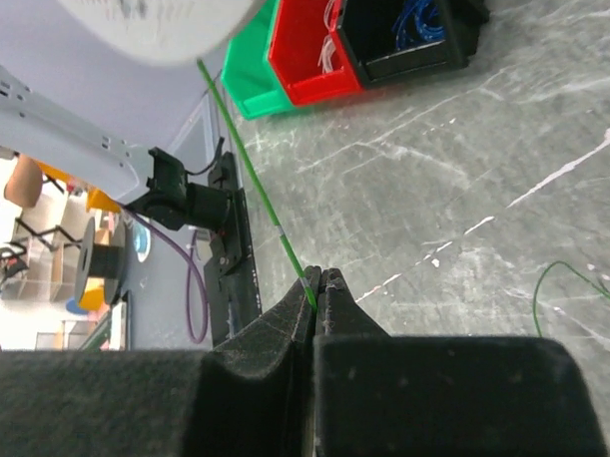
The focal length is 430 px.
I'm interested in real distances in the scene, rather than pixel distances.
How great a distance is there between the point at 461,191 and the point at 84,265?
0.919m

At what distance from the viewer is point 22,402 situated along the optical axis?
34 millimetres

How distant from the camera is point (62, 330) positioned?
8.629 ft

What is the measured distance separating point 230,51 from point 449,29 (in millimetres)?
353

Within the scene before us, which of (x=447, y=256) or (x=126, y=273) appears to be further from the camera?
(x=126, y=273)

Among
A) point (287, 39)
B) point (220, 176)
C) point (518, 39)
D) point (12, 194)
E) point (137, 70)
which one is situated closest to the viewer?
point (518, 39)

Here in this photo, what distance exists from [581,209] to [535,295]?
68 millimetres

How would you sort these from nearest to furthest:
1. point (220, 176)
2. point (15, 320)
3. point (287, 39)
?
point (287, 39)
point (220, 176)
point (15, 320)

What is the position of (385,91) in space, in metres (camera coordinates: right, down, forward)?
(0.087, -0.147, 0.457)

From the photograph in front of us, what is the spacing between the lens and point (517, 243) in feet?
1.023

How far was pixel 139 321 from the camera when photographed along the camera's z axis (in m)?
0.872

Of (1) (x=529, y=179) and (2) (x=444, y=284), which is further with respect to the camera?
(2) (x=444, y=284)

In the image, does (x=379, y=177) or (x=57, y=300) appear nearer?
(x=379, y=177)

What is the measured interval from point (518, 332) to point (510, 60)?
22.1 cm

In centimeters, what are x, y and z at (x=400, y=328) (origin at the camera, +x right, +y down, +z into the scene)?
(8.6, 8.9, 38.2)

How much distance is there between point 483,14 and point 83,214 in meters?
3.161

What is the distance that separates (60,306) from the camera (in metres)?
2.695

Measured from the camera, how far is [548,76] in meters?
0.317

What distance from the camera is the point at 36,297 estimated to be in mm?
2644

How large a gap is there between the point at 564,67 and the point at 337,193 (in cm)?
25.1

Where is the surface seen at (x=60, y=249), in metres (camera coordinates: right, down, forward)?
(-1.517, 0.132, 2.820)

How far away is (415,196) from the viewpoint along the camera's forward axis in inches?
15.65

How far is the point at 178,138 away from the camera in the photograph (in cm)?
91.4
